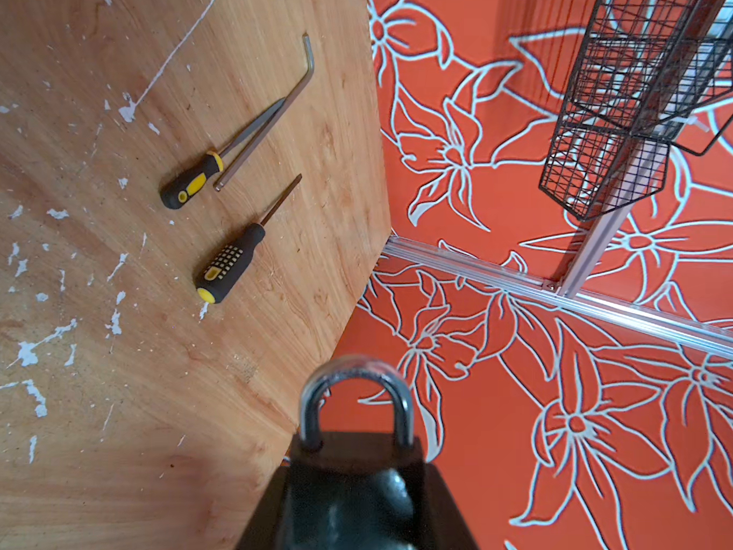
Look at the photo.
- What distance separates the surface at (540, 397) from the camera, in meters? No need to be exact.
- about 0.70 m
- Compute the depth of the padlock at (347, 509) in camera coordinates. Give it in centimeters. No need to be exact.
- about 8 cm
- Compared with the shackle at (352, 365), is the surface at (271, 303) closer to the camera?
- no
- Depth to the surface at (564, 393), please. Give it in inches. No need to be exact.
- about 28 in
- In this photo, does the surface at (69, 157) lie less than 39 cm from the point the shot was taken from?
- yes
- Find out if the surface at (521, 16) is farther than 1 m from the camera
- no
